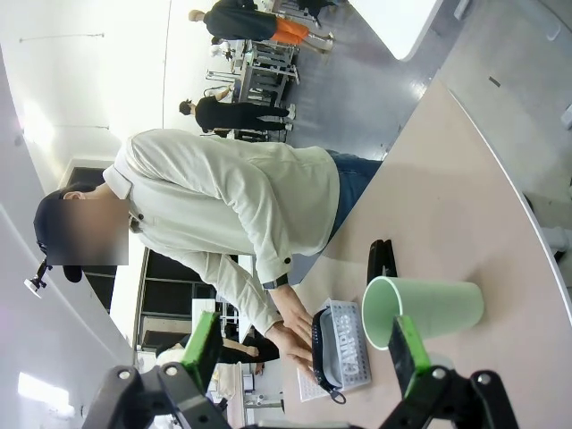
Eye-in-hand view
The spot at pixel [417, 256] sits 53.5 cm from the camera.
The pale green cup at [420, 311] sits 32.8 cm from the camera.
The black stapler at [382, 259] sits 59.0 cm from the camera.
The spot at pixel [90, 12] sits 320.7 cm from the camera.
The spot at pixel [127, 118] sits 456.5 cm from the camera.
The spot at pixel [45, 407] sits 184.7 cm from the camera.
